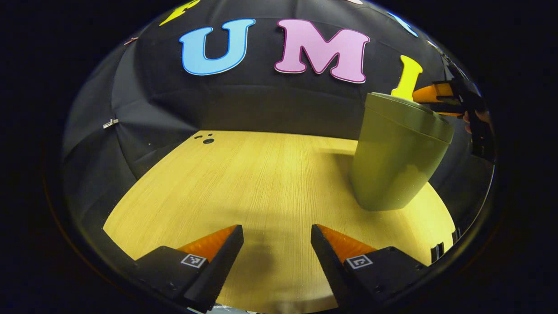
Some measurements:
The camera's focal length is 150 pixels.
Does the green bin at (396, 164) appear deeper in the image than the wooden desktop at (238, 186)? Nope.
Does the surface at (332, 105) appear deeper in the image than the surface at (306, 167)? Yep.
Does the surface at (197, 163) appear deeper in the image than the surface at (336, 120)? Nope.
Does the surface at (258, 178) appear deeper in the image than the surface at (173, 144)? Nope.
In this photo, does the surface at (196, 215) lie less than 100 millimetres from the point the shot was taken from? Nope.
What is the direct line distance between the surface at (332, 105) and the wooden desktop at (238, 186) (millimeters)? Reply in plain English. Best guess: 498 millimetres.
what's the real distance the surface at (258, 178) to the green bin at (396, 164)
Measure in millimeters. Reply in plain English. I'd say 346 millimetres.
